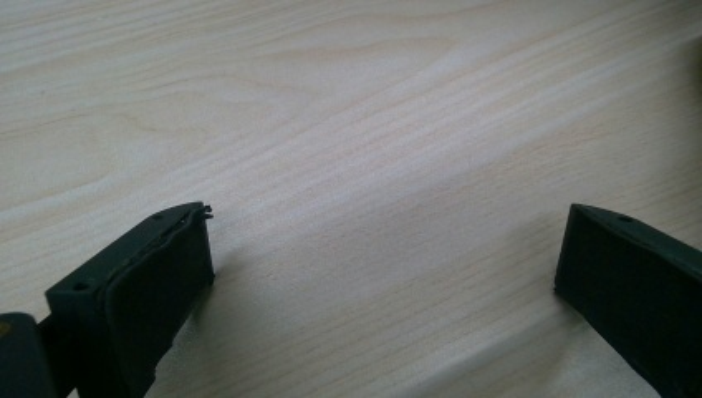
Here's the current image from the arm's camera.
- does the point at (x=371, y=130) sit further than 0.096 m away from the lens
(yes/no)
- yes
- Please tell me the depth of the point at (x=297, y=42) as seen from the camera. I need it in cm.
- 14.1 cm
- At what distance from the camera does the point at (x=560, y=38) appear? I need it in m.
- 0.141 m
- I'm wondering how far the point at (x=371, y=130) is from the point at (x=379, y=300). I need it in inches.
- 2.2 in
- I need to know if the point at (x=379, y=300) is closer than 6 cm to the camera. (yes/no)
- no
